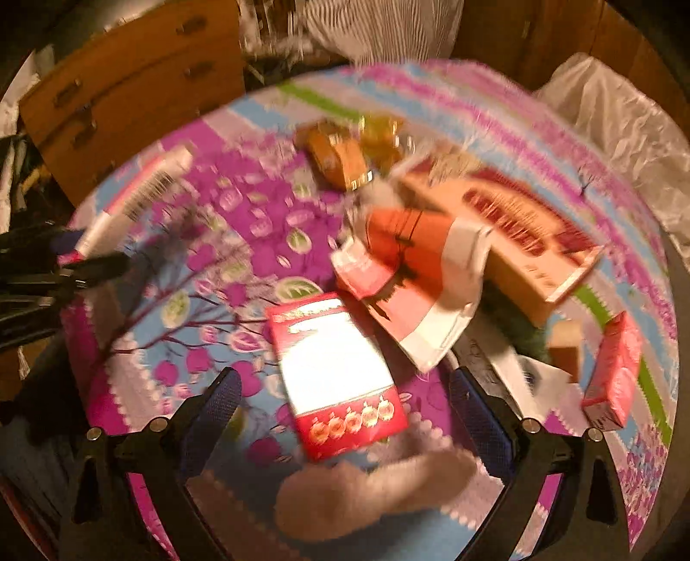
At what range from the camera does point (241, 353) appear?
0.560ft

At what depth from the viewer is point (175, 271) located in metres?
0.196

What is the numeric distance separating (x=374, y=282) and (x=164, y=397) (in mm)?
172

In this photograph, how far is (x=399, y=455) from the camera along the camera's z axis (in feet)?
0.482

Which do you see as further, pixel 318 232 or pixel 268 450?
pixel 318 232

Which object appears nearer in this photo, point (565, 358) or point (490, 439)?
point (490, 439)

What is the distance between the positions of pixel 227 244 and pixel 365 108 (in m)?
0.320

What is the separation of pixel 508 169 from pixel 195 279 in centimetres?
42.4

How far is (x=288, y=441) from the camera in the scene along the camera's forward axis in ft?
0.480

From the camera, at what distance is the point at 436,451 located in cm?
14.9

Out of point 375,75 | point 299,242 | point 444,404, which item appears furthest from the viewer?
point 375,75

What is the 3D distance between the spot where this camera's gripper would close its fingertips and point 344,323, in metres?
0.052

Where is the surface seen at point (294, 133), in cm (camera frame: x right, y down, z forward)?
(-6.6, -21.4, 30.1)

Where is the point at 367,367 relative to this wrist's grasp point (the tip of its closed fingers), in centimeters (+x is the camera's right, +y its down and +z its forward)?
(1.4, 1.0, 3.5)

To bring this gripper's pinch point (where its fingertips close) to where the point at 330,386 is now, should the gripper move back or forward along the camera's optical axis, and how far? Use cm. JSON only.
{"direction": "forward", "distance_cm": 2.8}

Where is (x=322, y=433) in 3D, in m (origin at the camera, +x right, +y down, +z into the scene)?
(-0.013, 0.083, 0.143)

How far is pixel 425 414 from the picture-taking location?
162 mm

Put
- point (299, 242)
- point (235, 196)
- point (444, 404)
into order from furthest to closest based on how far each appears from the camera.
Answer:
point (235, 196) → point (299, 242) → point (444, 404)

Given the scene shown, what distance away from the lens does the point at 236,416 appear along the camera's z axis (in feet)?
0.493

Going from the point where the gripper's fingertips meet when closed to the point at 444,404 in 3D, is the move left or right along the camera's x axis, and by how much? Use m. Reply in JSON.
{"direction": "right", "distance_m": 0.070}

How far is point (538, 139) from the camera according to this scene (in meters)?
0.394

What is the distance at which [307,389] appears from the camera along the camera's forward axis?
15.5 cm

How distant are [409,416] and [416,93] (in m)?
0.544

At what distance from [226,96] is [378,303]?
1.072m

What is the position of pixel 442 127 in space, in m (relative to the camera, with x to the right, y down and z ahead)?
(0.156, -0.265, 0.339)

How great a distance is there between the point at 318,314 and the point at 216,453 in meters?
0.120

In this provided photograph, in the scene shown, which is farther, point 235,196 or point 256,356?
point 235,196
